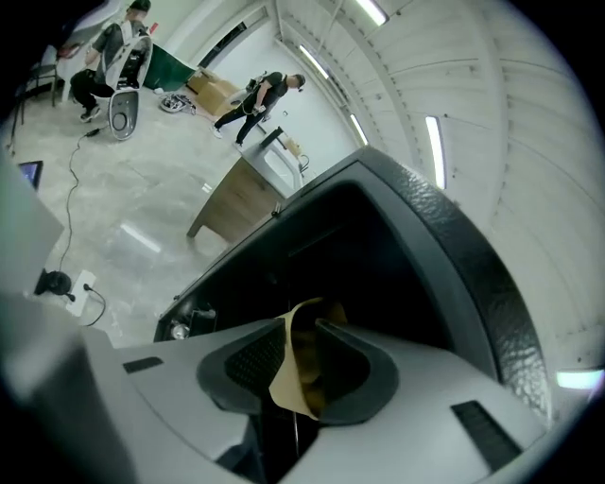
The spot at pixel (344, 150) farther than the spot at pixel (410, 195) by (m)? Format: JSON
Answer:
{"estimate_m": 4.51}
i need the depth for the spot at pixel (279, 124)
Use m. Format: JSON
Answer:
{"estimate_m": 3.92}
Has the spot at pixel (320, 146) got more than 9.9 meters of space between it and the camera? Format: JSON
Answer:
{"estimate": false}
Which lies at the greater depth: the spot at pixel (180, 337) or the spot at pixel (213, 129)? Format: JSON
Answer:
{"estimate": "spot at pixel (213, 129)"}
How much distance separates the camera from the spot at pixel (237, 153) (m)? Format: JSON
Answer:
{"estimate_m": 2.13}
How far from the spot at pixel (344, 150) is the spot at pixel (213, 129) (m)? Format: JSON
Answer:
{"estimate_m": 4.47}
